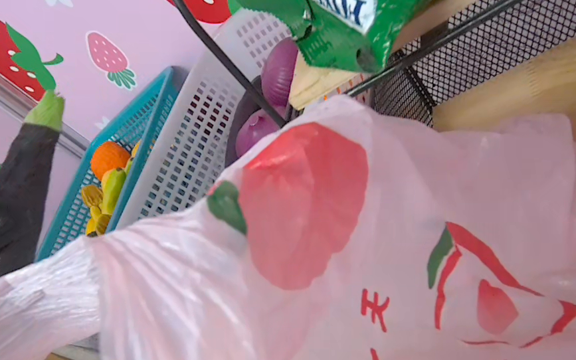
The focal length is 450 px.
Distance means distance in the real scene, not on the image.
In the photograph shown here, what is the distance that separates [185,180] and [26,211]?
234 millimetres

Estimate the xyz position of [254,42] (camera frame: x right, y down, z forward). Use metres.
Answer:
(-0.043, -0.156, 0.581)

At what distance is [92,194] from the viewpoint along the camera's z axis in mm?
683

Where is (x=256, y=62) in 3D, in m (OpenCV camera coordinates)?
(-0.043, -0.137, 0.596)

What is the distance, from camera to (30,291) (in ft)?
0.38

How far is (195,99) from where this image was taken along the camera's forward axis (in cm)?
56.2

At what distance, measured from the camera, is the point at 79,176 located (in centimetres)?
75.9

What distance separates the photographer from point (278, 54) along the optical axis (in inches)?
20.00

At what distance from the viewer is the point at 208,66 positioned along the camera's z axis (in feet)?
1.93

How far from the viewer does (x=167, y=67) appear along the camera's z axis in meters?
0.68

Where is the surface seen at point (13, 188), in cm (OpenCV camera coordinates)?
(-18.5, 0.6, 29.1)

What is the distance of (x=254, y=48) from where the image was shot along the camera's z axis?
58.5cm

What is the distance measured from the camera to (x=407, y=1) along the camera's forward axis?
0.15m
